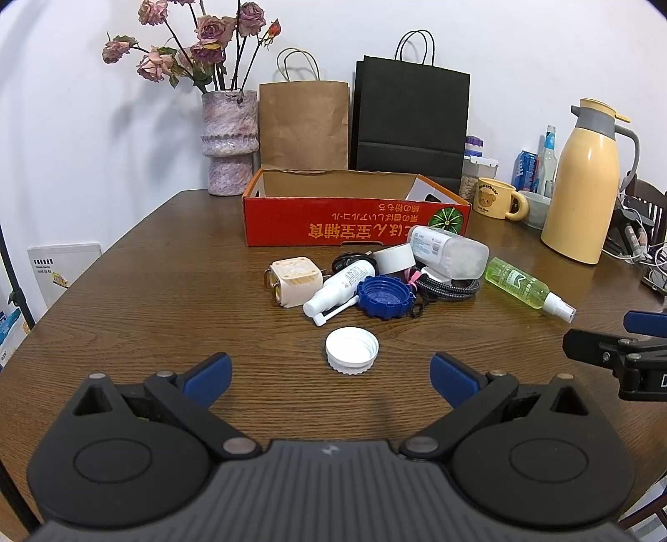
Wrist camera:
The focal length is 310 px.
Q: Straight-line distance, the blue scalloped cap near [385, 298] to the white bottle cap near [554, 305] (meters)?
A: I get 0.201 m.
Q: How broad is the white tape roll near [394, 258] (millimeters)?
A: Something like 28 mm.
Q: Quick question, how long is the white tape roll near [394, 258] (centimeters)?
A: 4.1 cm or so.
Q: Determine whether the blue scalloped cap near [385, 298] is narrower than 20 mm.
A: No.
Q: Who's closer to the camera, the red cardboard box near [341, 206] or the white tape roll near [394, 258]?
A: That would be the white tape roll.
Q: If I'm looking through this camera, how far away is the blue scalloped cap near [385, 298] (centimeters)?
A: It's about 30.0 cm away.
